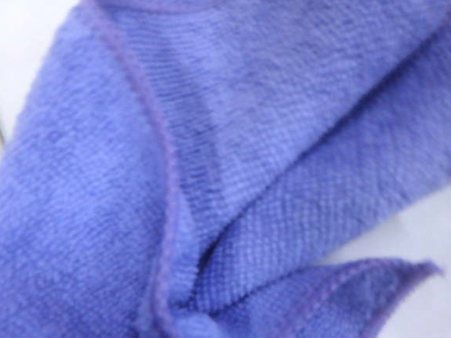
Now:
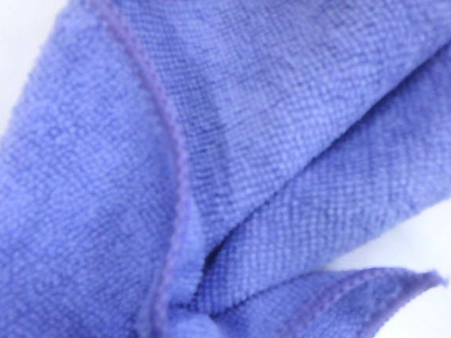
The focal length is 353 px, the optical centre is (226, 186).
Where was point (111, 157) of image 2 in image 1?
moved
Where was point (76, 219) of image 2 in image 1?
moved
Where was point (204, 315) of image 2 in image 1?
moved
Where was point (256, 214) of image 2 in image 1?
moved
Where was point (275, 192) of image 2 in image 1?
moved
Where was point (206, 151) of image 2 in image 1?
moved
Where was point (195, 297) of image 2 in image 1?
moved
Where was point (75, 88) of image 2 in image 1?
moved
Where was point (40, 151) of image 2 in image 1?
moved
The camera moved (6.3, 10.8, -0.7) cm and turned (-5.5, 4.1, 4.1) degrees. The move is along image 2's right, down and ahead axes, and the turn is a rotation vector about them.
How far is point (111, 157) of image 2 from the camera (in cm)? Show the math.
Match in image 1: it moved, so can't triangulate
Estimated depth ≈ 8.9 cm
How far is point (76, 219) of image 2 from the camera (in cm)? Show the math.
Match in image 1: it moved, so can't triangulate
Estimated depth ≈ 8.6 cm
